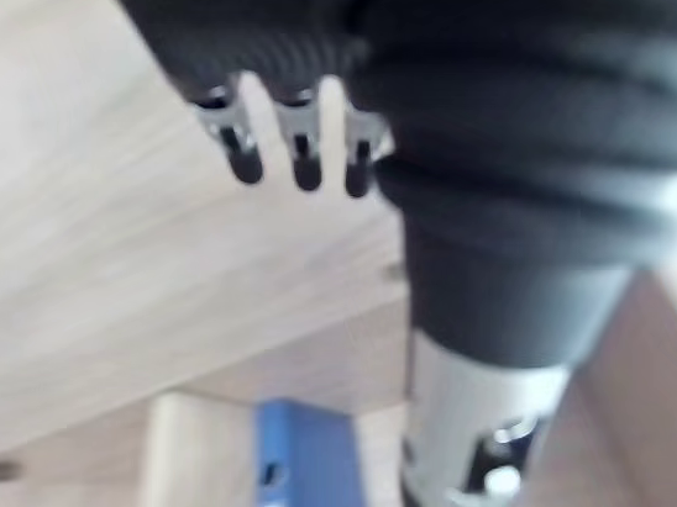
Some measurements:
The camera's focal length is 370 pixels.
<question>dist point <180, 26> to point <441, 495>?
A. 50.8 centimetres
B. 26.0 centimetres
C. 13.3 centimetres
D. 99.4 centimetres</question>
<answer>C</answer>
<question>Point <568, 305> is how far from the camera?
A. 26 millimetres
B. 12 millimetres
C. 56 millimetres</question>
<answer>C</answer>
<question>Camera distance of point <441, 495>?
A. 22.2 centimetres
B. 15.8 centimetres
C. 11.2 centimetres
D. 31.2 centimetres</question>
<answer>C</answer>
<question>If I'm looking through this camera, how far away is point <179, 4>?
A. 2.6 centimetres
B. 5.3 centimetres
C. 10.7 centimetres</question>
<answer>B</answer>
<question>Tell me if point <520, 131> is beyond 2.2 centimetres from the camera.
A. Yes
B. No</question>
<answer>A</answer>
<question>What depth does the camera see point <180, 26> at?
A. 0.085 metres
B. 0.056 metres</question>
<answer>B</answer>
